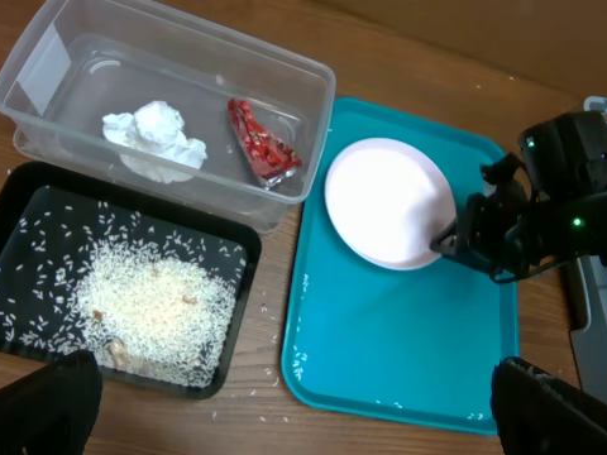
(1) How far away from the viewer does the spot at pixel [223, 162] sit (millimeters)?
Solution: 512
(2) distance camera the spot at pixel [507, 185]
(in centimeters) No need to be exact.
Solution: 48
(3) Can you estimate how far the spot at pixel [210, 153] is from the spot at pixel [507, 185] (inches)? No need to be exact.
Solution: 14
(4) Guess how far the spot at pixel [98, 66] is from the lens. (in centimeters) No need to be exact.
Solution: 51
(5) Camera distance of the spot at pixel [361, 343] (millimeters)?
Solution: 486
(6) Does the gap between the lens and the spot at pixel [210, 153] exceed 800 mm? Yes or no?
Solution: No.
